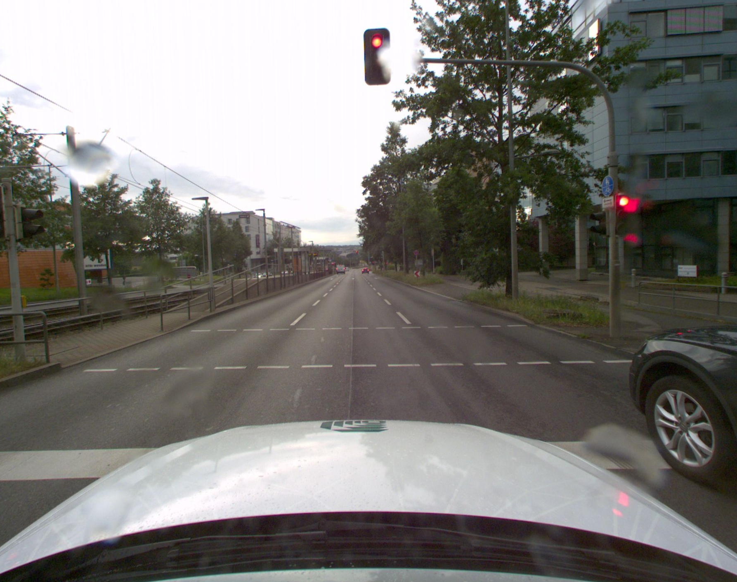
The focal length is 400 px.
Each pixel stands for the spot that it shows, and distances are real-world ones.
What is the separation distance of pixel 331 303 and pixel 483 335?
9.90 m

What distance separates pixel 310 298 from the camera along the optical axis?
21.9m

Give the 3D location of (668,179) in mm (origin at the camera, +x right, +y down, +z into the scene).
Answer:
(21686, -8059, 29920)

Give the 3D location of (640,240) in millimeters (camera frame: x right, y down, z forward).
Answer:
(24049, -4492, 36843)

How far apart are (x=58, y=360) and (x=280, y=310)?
8.47 metres

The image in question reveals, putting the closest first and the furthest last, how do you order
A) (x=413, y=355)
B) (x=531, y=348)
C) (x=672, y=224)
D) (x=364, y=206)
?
(x=413, y=355), (x=531, y=348), (x=672, y=224), (x=364, y=206)

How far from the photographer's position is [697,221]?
35.5 meters

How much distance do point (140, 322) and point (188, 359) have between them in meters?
6.33

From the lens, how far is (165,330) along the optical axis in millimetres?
10368

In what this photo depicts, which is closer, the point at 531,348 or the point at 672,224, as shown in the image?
the point at 531,348

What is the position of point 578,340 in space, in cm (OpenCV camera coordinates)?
(433, 99, 865)

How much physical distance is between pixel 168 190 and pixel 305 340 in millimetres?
51351

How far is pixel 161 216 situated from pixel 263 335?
47.0 meters

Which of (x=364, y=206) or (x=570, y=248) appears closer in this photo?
(x=364, y=206)

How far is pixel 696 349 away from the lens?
293cm

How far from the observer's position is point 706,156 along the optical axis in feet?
97.7

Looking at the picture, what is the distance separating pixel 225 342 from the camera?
8.70m

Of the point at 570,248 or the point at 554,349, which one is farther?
the point at 570,248

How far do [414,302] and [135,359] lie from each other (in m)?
12.6

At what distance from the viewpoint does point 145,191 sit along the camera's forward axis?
5008 cm

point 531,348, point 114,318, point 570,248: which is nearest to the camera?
point 531,348

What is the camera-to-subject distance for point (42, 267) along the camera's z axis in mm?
44195

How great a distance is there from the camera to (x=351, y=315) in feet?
44.0
